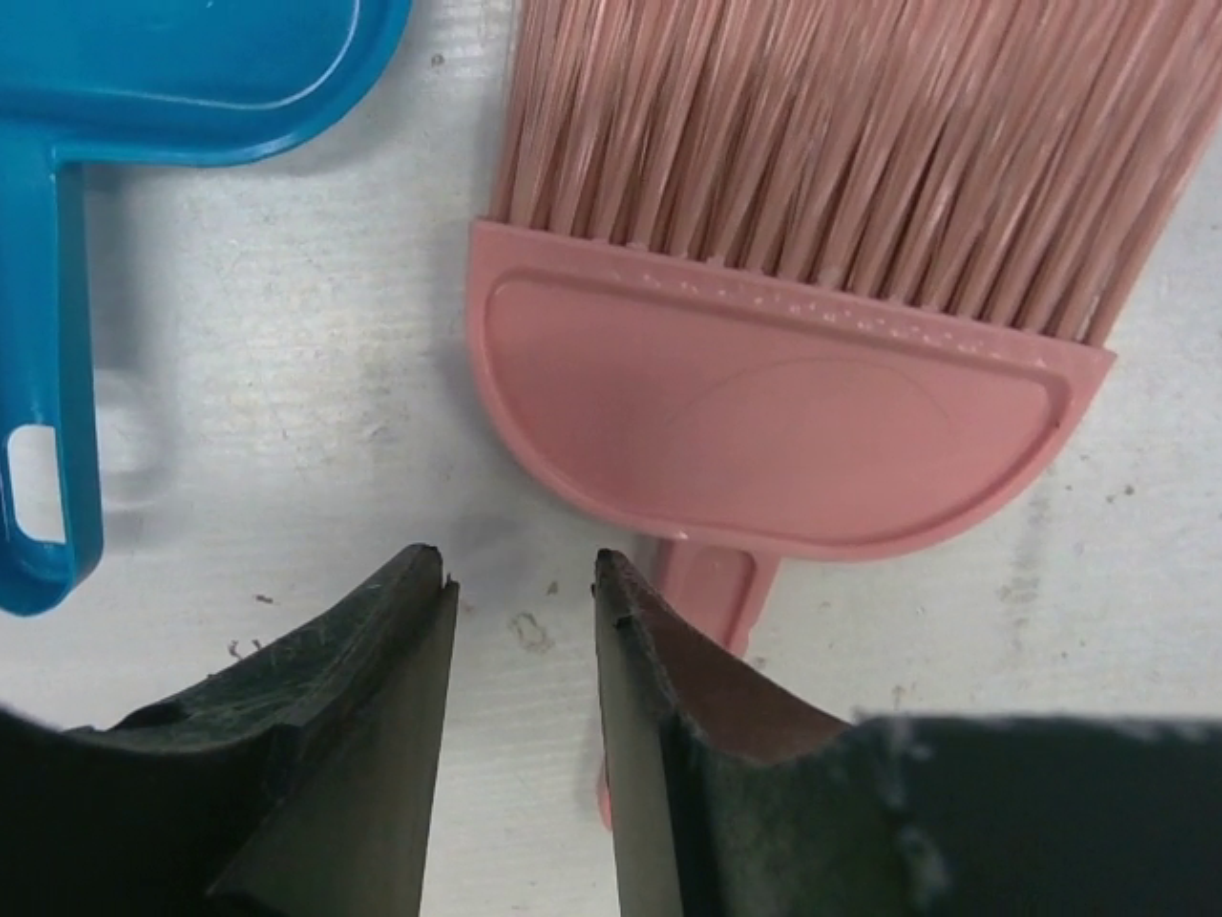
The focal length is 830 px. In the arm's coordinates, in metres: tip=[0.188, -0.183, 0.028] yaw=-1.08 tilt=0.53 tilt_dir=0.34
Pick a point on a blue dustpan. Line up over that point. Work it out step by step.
Blue dustpan: pixel (6, 90)
Where the gripper would land: (512, 516)
Gap right in the image ≈ -0.080 m
Gap up in the image ≈ 0.079 m
Image right, in the arm's axes = (cos(yaw), sin(yaw)) = (cos(-1.08), sin(-1.08)) = (0.471, -0.882)
Image up, in the arm's axes = (-sin(yaw), cos(yaw)) = (0.882, 0.471)
Move = gap right × image right + gap up × image up = -0.080 × (0.471, -0.882) + 0.079 × (0.882, 0.471) = (0.032, 0.108) m
New position = tip + move = (0.188, -0.183) + (0.032, 0.108) = (0.220, -0.075) m
Distance to move = √(0.032² + 0.108²) = 0.113 m
Lined up before the move (within 0.02 m)? 0.113 ≥ 0.02, so no
